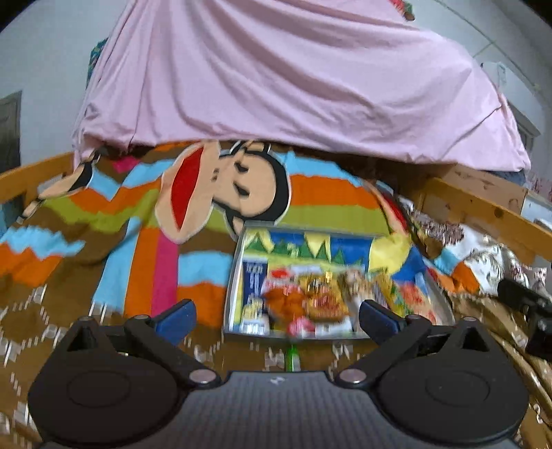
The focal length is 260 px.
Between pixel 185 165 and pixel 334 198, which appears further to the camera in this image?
pixel 334 198

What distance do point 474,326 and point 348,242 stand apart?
1.471 feet

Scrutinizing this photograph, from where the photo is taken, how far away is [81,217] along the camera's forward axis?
0.396 meters

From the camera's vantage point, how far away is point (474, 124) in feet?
1.824

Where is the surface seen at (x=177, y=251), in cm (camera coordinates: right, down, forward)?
(-17.1, 1.9, 41.3)

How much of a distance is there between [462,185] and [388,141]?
255 mm

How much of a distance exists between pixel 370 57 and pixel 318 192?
45.6 cm

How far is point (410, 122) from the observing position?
60.6cm

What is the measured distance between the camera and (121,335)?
0.260 ft

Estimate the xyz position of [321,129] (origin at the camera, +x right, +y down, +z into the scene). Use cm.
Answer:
(11.9, -29.9, 64.5)

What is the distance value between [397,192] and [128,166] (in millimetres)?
891

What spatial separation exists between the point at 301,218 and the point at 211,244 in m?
0.204

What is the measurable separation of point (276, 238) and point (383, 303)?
0.791 feet

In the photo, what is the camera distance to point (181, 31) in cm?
60.4

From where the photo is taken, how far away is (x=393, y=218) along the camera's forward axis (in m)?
0.585

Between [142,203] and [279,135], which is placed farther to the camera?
[279,135]

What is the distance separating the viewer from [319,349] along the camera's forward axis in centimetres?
31.6

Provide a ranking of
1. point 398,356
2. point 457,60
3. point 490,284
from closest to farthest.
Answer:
point 398,356 < point 490,284 < point 457,60

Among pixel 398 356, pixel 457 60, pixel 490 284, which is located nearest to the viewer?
pixel 398 356

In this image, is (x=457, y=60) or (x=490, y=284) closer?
(x=490, y=284)

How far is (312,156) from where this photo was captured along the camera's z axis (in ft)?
2.279

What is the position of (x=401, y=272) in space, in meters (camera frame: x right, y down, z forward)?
(0.244, 0.065, 0.463)

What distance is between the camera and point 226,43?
61.7cm
